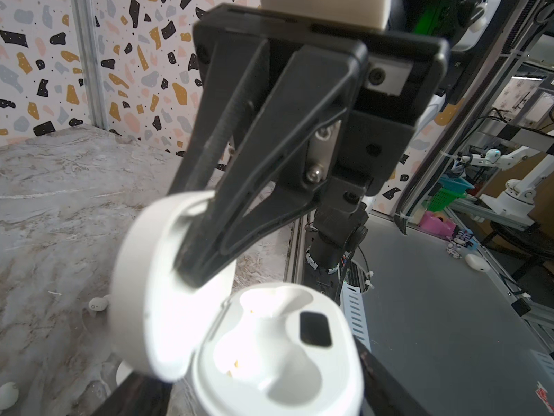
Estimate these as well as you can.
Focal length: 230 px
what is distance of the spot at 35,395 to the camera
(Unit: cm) 20.6 cm
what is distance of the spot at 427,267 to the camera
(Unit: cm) 61.4 cm
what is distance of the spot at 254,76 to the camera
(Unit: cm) 8.8 cm
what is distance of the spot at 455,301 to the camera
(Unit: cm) 54.0 cm
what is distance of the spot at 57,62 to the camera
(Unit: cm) 59.2 cm
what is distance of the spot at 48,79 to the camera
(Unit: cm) 58.1 cm
